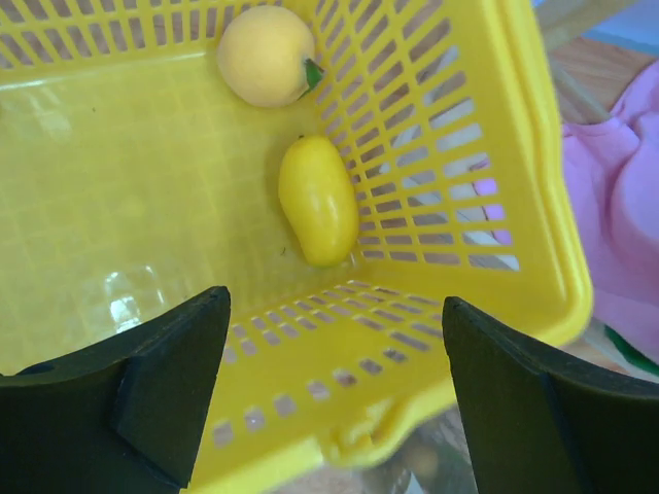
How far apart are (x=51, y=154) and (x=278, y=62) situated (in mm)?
206

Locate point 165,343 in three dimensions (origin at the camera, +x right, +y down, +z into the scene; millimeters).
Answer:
(-40, 22, 95)

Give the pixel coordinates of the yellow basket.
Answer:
(463,289)

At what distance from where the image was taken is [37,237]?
1.088 feet

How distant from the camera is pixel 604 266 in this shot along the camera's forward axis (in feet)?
1.65

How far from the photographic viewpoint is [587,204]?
0.52 metres

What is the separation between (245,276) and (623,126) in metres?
0.48

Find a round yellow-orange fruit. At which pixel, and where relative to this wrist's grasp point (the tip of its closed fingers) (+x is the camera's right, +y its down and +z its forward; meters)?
(266, 54), offset (-0.055, -0.176, 0.170)

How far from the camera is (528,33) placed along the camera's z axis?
20.1 cm

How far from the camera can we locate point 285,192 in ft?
1.19

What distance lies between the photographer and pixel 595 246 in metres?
0.51

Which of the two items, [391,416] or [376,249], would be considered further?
[376,249]

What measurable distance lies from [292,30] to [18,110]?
235 millimetres

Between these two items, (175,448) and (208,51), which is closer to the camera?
(175,448)

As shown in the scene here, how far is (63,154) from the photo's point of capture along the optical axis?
0.34 m

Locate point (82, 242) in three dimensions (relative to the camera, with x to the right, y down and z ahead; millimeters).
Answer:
(-217, -7, 342)

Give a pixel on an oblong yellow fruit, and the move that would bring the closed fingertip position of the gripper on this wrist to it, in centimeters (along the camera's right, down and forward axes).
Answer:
[320,201], offset (-1.2, -6.2, 20.2)

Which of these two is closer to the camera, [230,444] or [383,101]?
[230,444]

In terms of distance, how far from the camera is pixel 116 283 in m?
0.35

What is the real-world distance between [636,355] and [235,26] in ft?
1.73
